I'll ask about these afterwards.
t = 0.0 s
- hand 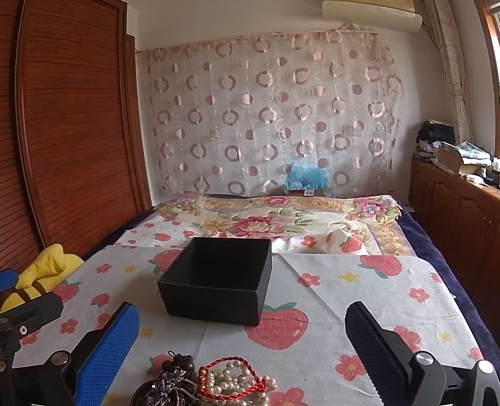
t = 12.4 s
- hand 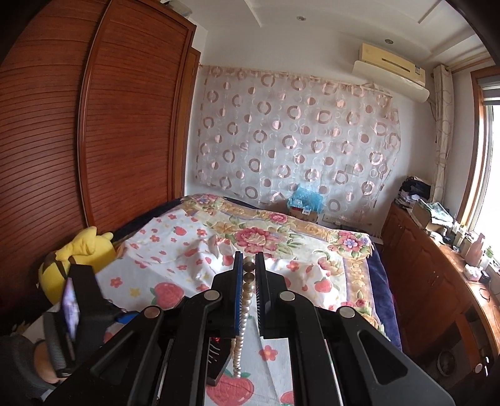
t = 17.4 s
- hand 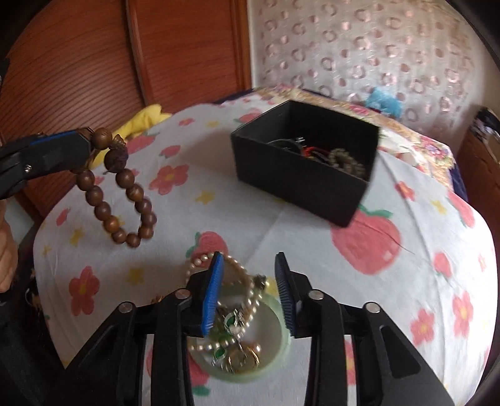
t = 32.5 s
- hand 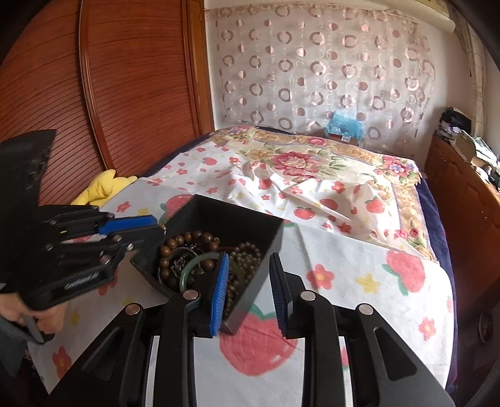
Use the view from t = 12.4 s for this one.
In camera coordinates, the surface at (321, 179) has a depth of 194.2 cm.
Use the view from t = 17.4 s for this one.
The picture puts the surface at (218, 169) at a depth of 22.6 cm.
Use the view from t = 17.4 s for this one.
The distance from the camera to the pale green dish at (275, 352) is 10.2 cm.
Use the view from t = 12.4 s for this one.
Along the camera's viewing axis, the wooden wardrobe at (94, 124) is 60.2 cm out.
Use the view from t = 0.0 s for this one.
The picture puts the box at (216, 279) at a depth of 37.7 cm.
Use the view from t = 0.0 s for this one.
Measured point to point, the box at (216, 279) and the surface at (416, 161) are 215.1 cm apart.
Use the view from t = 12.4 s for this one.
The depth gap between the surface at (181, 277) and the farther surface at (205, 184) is 167.4 cm.
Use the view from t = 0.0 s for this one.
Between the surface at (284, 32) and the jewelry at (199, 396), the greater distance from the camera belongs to the surface at (284, 32).
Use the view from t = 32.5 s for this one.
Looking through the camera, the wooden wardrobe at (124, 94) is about 66.3 cm away.
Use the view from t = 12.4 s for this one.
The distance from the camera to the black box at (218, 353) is 25.7 cm.
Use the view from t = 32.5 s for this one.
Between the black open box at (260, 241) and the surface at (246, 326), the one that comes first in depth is the surface at (246, 326).
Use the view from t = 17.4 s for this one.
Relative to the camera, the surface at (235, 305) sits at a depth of 12.5 cm.
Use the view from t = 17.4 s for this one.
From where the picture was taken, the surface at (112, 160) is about 8.6 cm away.
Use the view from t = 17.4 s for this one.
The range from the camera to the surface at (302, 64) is 153.1 cm.
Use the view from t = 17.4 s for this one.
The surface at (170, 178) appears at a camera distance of 22.3 cm.
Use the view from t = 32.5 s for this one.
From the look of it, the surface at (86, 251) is 9.6 cm from the camera.
